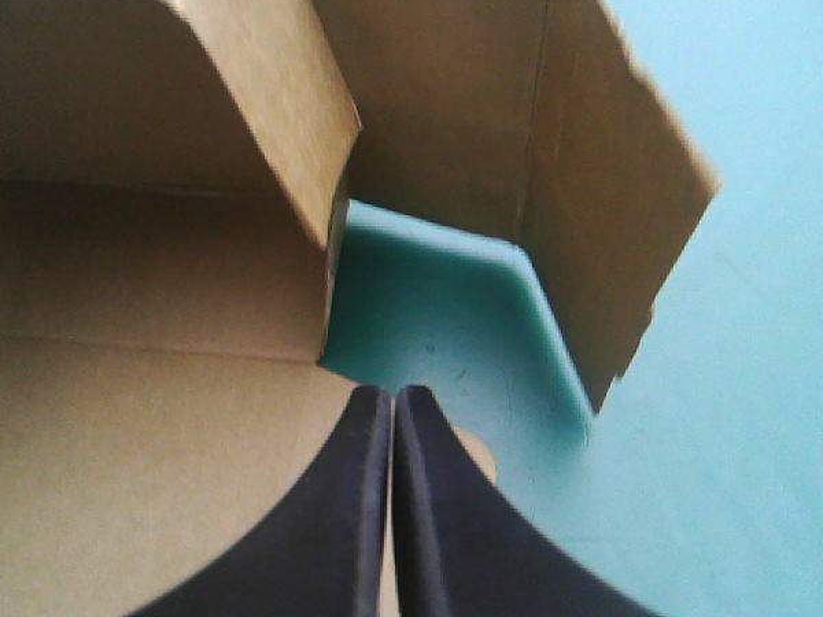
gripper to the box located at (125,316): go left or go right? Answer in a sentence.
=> In this image, the box located at (125,316) sits on the gripper's left.
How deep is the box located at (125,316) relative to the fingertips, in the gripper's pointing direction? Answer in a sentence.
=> The remaining forward travel before the fingers are even with the box located at (125,316) is 24.1 cm.
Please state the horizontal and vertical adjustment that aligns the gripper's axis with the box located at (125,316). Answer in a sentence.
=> To line the gripper up with the box located at (125,316) in its own frame, it should move 14.6 cm left and 9.3 cm down.
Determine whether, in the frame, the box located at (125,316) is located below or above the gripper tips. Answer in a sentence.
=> The box located at (125,316) appears above the gripper tips in the frame.
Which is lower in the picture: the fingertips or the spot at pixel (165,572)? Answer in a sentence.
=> In the picture, the spot at pixel (165,572) appears lower than the fingertips.
